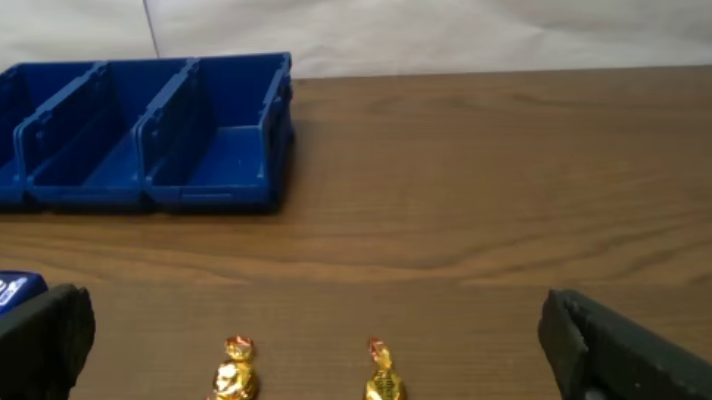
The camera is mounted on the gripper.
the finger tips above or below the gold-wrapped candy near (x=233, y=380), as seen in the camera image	above
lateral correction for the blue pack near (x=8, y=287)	left
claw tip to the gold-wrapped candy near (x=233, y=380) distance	7.1in
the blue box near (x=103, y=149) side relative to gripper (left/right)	left
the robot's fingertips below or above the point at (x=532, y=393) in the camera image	above
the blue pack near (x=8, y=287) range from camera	11.8in
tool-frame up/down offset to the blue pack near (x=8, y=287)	5.9in down
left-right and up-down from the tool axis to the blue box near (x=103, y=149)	8.5in left, 6.0in down
